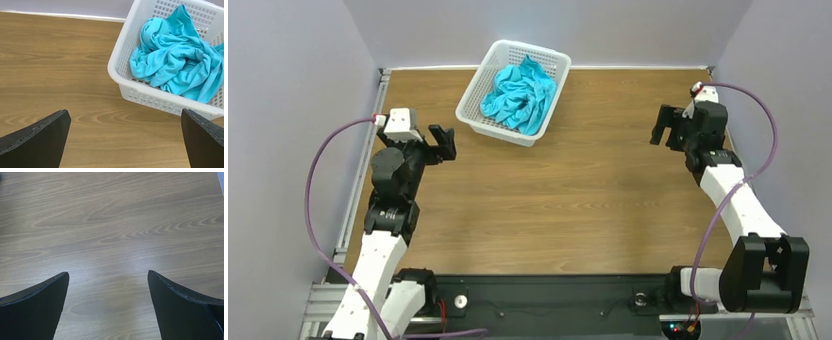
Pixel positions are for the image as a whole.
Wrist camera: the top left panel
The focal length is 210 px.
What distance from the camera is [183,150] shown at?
0.389 meters

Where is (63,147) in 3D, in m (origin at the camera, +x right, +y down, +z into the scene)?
(-0.032, 0.043, 0.140)

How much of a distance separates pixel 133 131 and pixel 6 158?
0.342 m

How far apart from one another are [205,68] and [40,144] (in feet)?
1.295

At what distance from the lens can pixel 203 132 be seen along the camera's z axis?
99mm

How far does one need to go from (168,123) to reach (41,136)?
1.164 ft

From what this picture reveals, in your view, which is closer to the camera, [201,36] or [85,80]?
[85,80]

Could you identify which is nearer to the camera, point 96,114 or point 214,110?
point 214,110

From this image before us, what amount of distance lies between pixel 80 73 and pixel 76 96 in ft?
0.200

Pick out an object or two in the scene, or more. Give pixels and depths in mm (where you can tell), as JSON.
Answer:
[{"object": "white mesh basket", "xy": [119, 51]}, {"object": "crumpled turquoise t-shirt", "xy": [179, 59], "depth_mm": 459}]

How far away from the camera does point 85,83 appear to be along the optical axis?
1.514 ft

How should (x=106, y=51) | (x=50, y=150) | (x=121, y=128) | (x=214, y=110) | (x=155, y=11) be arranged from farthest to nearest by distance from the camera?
1. (x=155, y=11)
2. (x=106, y=51)
3. (x=121, y=128)
4. (x=214, y=110)
5. (x=50, y=150)

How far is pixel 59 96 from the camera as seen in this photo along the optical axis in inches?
17.17

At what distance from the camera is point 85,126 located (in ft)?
1.319

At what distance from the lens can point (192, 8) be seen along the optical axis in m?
0.543

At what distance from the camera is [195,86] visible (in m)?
0.431

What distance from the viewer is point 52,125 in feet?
0.401

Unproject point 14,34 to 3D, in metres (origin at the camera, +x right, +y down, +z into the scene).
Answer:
(-0.235, -0.119, 0.526)
